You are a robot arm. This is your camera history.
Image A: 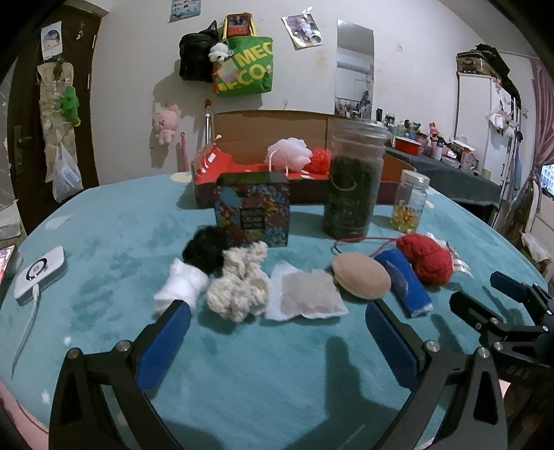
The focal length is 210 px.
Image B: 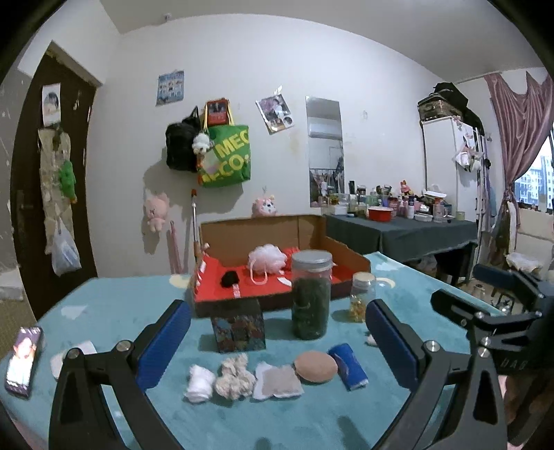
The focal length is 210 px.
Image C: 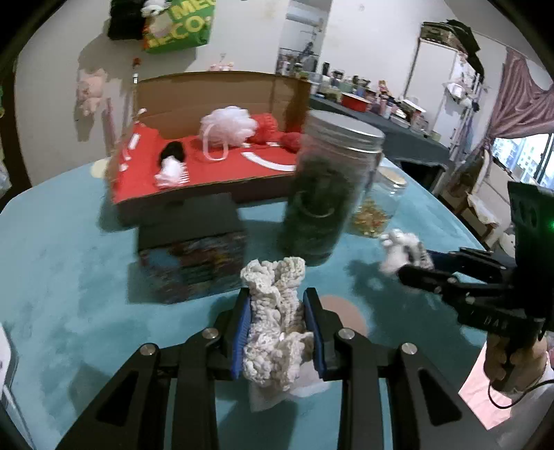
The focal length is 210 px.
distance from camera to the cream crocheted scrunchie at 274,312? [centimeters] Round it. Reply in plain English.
The cream crocheted scrunchie at 274,312 sits about 11 cm away.
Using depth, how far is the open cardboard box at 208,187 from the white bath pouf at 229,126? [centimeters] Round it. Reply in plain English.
approx 17 cm
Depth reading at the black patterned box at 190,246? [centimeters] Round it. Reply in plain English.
That's 11 cm.
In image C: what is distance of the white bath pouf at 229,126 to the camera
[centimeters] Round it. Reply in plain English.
It's 29 cm away.
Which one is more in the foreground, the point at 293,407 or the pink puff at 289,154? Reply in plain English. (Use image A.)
That's the point at 293,407.
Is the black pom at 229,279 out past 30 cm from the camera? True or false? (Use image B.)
True
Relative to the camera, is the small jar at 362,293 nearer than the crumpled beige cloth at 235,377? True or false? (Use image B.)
False
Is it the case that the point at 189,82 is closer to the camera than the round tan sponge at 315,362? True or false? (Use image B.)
False
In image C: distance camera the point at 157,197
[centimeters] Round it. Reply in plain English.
Around 17 cm.
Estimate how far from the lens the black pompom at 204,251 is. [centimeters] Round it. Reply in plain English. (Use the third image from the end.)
Maybe 15 cm.
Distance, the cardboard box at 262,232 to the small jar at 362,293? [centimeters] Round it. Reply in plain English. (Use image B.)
They're about 35 cm apart.
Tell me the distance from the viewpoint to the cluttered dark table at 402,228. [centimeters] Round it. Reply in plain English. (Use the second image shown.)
The depth is 95 cm.
